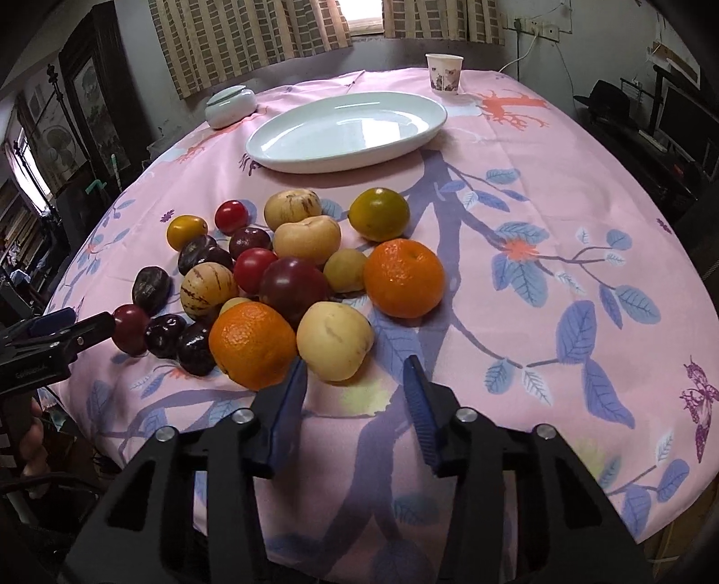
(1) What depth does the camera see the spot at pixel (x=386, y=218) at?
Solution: 174 millimetres.
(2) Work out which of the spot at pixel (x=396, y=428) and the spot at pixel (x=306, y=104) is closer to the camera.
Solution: The spot at pixel (x=396, y=428).
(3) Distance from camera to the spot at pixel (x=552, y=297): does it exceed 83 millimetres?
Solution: Yes.
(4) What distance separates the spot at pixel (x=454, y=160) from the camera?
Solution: 249 millimetres.
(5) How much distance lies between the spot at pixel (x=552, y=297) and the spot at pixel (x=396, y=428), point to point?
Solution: 120 millimetres.
